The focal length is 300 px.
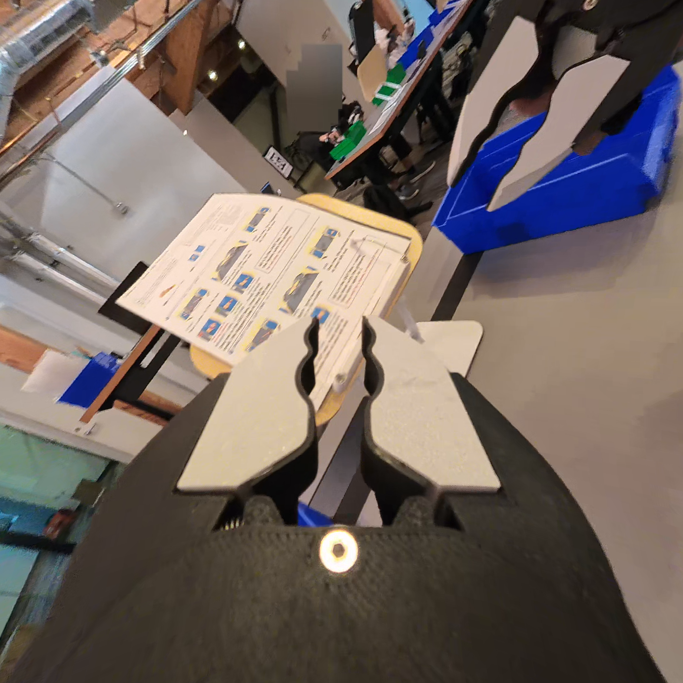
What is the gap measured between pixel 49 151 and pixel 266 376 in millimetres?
5005

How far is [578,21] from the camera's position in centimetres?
17.1

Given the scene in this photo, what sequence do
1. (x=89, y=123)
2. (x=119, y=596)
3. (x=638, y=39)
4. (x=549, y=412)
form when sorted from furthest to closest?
1. (x=89, y=123)
2. (x=549, y=412)
3. (x=638, y=39)
4. (x=119, y=596)

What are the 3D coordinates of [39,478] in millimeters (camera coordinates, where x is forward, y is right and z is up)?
(4286, -4359, -1978)

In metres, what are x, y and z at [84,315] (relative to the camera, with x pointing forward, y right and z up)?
(3.431, -2.957, 0.293)

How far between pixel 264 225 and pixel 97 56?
368.2 centimetres

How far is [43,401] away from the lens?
2959mm

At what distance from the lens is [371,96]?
2.311m

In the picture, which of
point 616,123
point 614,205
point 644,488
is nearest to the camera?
point 616,123

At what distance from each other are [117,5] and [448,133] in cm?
294.1

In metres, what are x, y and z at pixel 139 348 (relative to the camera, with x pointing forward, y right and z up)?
(1.320, -0.895, -0.033)

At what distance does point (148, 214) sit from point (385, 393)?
15.655ft

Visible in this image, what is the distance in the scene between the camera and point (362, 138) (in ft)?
7.838

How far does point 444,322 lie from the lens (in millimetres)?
542

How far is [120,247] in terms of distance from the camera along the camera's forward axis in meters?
3.676

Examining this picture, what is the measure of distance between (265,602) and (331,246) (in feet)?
1.488

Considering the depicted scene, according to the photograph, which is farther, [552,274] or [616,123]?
[552,274]

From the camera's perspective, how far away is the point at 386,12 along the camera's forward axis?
3342 millimetres

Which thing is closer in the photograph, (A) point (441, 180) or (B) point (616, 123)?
(B) point (616, 123)

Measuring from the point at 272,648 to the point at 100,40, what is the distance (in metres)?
4.807

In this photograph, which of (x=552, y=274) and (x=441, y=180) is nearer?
(x=552, y=274)

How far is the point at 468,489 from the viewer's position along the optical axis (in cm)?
6.2

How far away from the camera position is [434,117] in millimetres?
2793
